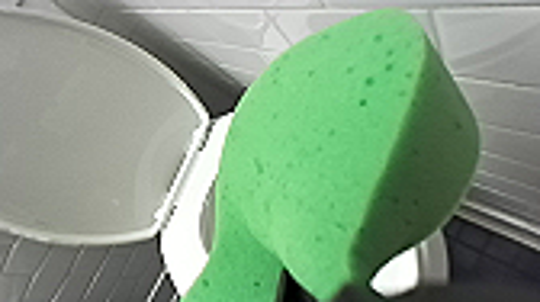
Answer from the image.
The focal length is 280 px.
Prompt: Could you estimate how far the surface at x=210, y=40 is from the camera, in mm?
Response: 529 millimetres

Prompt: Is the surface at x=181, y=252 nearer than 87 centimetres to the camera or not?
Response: Yep

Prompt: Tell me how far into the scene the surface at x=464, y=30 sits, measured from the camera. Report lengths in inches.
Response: 9.5 inches

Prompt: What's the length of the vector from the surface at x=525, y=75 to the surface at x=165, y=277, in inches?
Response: 45.8 inches

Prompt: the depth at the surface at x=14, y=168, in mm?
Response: 442 millimetres

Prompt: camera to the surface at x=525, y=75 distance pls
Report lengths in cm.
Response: 24.6 centimetres

